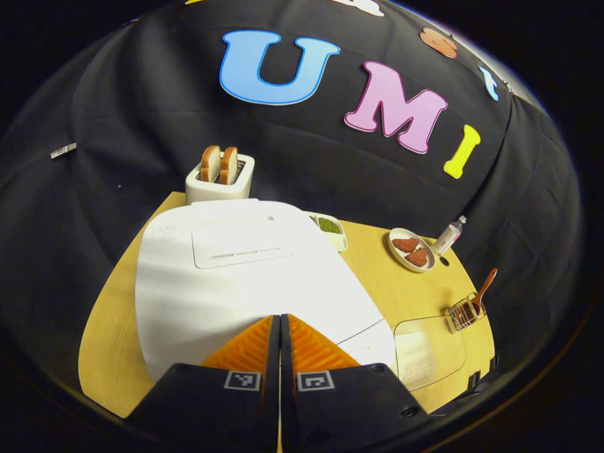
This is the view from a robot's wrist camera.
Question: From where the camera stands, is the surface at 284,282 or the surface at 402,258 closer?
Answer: The surface at 284,282.

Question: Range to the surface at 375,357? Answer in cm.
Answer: 13.5 cm.

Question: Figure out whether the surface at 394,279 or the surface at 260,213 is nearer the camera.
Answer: The surface at 260,213.

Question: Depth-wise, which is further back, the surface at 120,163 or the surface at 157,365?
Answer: The surface at 120,163.

